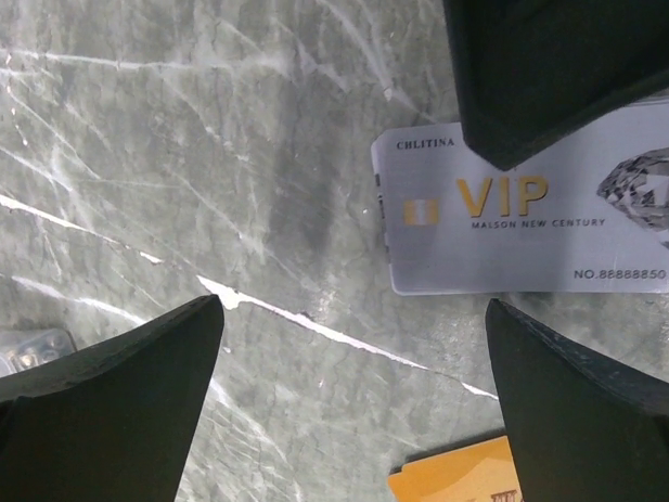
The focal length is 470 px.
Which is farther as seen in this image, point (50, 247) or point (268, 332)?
point (50, 247)

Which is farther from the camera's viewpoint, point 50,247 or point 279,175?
point 50,247

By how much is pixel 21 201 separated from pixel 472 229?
20.5 centimetres

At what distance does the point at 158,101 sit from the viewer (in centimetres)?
18.2

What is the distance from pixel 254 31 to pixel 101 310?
14.8 cm

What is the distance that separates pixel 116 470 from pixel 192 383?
0.037 meters

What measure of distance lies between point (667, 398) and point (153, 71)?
0.186 metres

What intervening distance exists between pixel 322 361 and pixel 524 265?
0.089m

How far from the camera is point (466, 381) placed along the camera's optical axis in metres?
0.169

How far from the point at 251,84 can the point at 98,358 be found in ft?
0.352

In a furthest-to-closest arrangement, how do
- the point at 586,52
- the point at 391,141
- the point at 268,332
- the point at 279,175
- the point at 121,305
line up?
the point at 121,305
the point at 268,332
the point at 279,175
the point at 391,141
the point at 586,52

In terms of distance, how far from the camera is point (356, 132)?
0.157m

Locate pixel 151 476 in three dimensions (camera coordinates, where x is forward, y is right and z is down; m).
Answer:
(0.106, -0.041, 0.050)

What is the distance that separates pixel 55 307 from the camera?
0.789ft

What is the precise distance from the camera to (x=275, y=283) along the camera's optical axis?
18.7 cm

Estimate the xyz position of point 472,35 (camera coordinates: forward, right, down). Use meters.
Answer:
(0.079, 0.024, -0.037)

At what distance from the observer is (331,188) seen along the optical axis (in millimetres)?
166

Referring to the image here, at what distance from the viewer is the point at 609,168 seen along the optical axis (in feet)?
0.415

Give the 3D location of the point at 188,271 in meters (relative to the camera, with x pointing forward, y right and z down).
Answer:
(0.202, -0.061, 0.009)

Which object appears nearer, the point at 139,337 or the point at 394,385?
the point at 139,337

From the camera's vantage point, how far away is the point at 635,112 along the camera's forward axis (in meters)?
0.120

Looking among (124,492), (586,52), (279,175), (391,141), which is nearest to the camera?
(586,52)

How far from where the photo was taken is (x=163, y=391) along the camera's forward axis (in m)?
0.111
